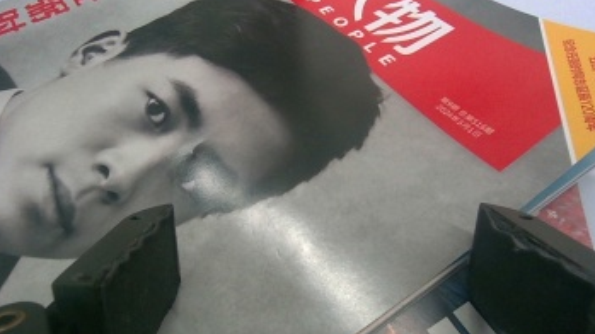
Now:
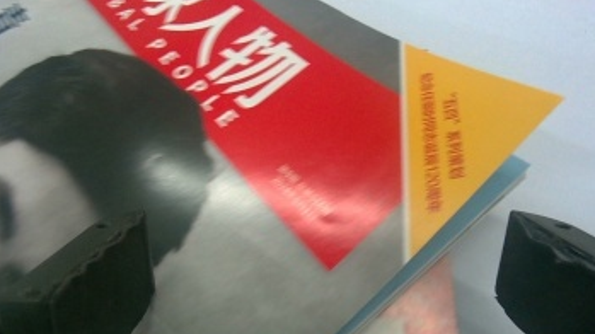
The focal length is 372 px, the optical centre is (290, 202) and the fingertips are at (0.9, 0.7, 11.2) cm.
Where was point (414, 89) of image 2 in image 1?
[558, 50]
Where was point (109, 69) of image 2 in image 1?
[272, 10]
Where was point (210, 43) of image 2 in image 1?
[362, 4]
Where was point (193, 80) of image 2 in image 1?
[352, 29]
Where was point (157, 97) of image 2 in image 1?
[318, 35]
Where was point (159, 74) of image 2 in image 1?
[322, 21]
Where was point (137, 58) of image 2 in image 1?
[298, 7]
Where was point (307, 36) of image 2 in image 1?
[451, 8]
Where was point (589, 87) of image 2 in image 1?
out of view
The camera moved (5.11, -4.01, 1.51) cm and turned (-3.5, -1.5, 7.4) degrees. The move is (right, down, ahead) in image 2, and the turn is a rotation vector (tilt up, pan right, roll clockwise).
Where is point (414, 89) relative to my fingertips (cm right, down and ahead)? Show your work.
In image 1: (558, 50)
Lens distortion: small
With the camera's turn undone = (558, 50) rotated by (3.5, 1.5, -7.4) degrees = (557, -16)
Parallax in x = 557 - 414 = 143 px
Pixels from centre = 557 - 290 = 267 px
Depth = (focal length * move right - pixels from centre * move ahead) / parallax = (372 * 5.11 - 267 * 1.51) / 143 = (1900.92 - 403.17) / 143 = 1497.75 / 143 = 10.5 cm
Right of the camera = (x - centre x) * depth / focal length = (414 - 290) * 10.5 / 372 = 3.5 cm
Down from the camera = (y - centre y) * depth / focal length = (89 - 202) * 10.5 / 372 = -3.2 cm
Offset = (right, down, depth) - fingertips = (3.5, -3.2, 10.5) - (0.9, 0.7, 11.2) = (2.6, -3.9, -0.7) cm
Is that point where the fingertips would close? no
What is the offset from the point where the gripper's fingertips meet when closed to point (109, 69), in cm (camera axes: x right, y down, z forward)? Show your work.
In image 1: (272, 10)
Lens distortion: small
With the camera's turn undone = (272, 10) rotated by (3.5, 1.5, -7.4) degrees = (254, -16)
Parallax in x = 254 - 109 = 145 px
Pixels from centre = 254 - 290 = -36 px
Depth = (focal length * move right - pixels from centre * move ahead) / parallax = (372 * 5.11 - (-36) * 1.51) / 145 = (1900.92 - (-54.36)) / 145 = 1955.28 / 145 = 13.5 cm
Right of the camera = (x - centre x) * depth / focal length = (109 - 290) * 13.5 / 372 = -6.6 cm
Down from the camera = (y - centre y) * depth / focal length = (69 - 202) * 13.5 / 372 = -4.8 cm
Offset = (right, down, depth) - fingertips = (-6.6, -4.8, 13.5) - (0.9, 0.7, 11.2) = (-7.5, -5.5, 2.3) cm
Is that point where the fingertips would close? no
